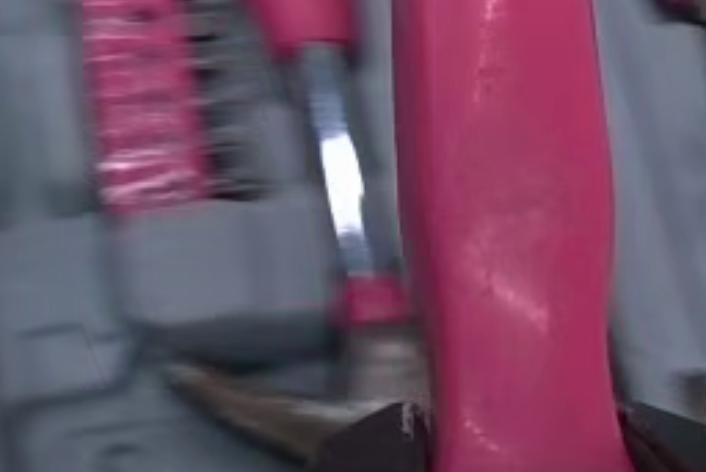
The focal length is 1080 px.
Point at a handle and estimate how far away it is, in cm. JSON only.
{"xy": [506, 178], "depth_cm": 9.7}
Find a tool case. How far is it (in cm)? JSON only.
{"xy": [70, 249], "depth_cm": 17.6}
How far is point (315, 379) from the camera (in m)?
0.183
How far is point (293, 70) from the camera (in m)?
0.186
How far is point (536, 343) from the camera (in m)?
0.093
